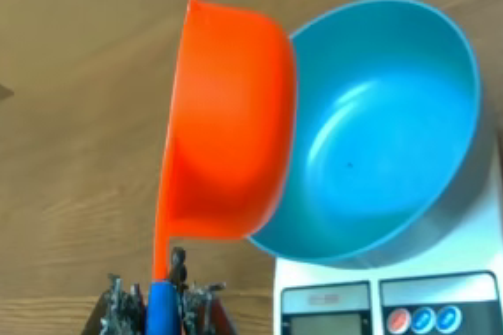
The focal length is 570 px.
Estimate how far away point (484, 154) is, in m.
0.281
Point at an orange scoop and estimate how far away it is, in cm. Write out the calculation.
Position in the image: (237, 69)
Opposite edges: (215, 238), (247, 11)
Span in the image = √((247 - 215)² + (238 - 11)²) = 229 px
Real span ≈ 5.3 cm
Distance = focal length · real span / span in the image = 570 · 5.3 / 229 = 13.2 cm
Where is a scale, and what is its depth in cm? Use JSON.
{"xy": [405, 328], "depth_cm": 32.8}
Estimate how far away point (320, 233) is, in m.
0.365
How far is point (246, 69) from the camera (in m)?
0.124
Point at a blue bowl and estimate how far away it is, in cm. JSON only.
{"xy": [392, 136], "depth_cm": 37.1}
